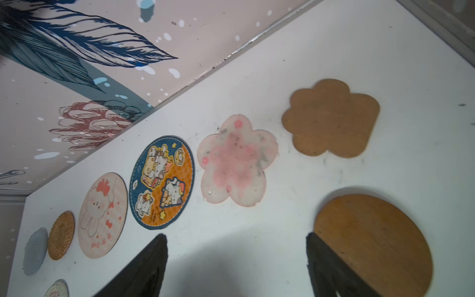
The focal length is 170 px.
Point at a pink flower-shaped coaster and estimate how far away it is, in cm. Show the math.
Pixel: (236, 153)
Edge pixels: (221, 202), (248, 119)
Size in pixels = sqrt((248 - 221)^2 + (202 - 119)^2) = 87 px
True size ≈ 14.6 cm
Distance = focal length * true size / size in pixels = 170 * 14.6 / 87 = 28.5 cm
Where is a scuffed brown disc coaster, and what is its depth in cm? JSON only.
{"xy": [61, 233], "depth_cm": 43.9}
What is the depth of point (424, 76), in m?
0.218
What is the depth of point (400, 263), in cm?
17.8
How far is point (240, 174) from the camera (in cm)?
28.5
